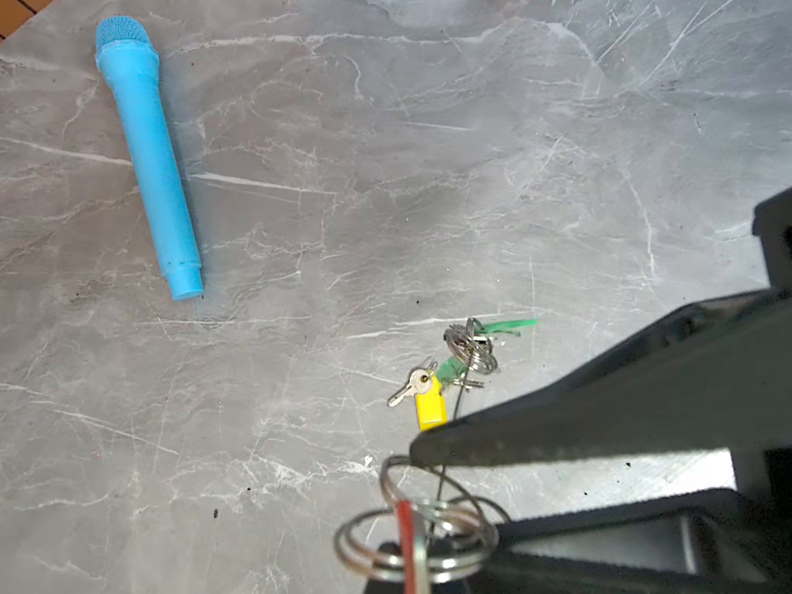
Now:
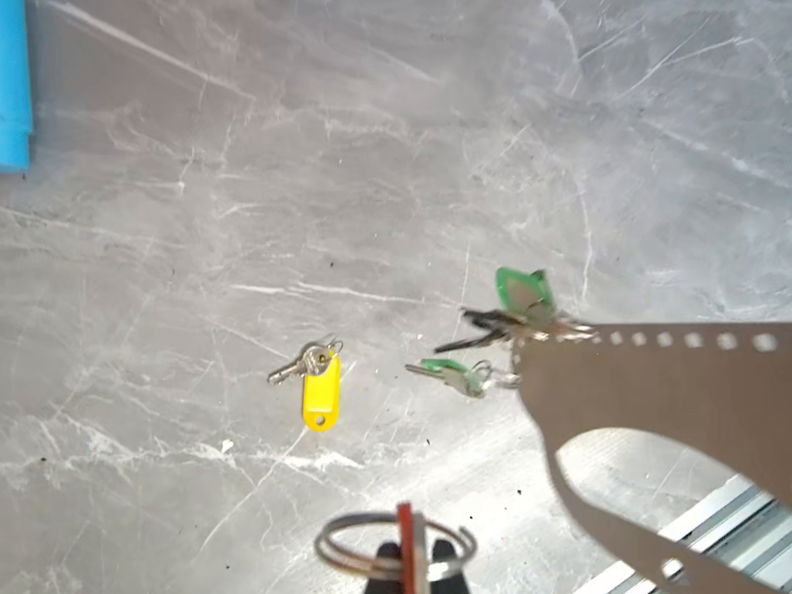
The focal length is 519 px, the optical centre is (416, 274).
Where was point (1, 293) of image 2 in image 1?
[204, 378]
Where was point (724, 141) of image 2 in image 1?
[776, 79]
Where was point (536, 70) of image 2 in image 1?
[558, 87]
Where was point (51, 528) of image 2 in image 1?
[263, 538]
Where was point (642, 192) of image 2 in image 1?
[693, 158]
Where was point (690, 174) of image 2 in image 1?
[743, 124]
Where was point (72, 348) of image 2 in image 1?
[252, 407]
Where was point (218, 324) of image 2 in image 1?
[343, 369]
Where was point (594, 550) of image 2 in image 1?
hidden
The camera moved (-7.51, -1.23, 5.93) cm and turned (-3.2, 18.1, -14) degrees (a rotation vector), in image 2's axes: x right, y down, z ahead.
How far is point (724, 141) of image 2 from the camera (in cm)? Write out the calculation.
In image 1: (776, 79)
Lens distortion: small, but non-square pixels can throw off triangulation
Depth by eye: about 42.6 cm
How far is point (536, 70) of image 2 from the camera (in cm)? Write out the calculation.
In image 1: (558, 87)
Lens distortion: small, but non-square pixels can throw off triangulation
Depth by eye: about 38.9 cm
